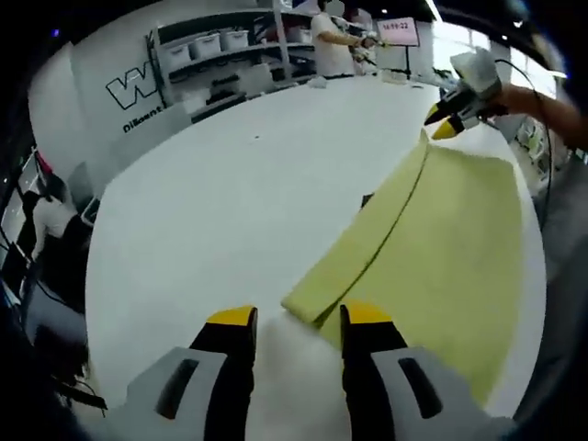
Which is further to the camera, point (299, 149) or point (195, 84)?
point (195, 84)

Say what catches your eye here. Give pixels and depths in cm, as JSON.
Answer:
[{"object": "broad white table", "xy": [229, 193], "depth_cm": 26.4}, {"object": "pale yellow-green fabric garment", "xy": [441, 248], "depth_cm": 14.6}]

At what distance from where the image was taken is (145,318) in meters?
0.14

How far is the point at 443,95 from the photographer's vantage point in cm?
52.1

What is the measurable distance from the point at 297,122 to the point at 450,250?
0.43m

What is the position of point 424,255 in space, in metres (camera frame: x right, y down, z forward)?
(0.112, 0.031, 0.146)

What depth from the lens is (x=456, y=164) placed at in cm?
22.7

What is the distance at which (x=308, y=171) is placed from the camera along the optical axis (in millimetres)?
270

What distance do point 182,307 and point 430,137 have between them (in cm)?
49.8

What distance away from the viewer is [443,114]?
0.787ft

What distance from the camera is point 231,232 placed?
20.8cm

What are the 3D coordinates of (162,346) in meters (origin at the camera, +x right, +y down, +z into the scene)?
(-0.128, 0.118, 0.119)

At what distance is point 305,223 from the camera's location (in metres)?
0.20

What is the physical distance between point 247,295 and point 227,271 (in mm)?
35

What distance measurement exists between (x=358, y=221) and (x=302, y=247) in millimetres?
60

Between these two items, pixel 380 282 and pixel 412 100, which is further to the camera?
pixel 412 100

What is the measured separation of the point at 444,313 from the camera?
106mm

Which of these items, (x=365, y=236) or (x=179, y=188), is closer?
(x=365, y=236)
